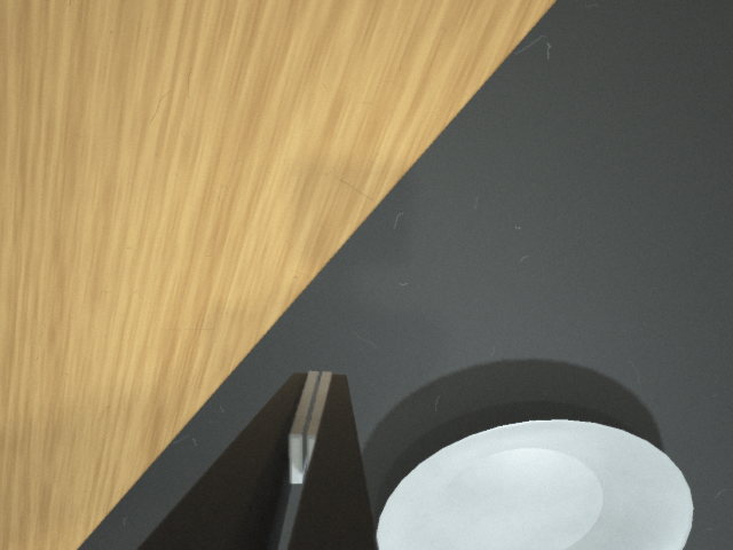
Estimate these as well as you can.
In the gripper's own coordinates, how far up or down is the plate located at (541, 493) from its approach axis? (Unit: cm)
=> down by 14
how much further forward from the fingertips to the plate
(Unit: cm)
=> 12
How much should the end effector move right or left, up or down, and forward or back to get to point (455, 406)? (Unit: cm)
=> right by 6, then down by 8, then forward by 12
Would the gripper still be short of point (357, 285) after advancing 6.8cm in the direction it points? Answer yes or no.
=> Yes
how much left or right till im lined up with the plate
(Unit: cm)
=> right by 11
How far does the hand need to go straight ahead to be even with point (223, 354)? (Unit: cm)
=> 11
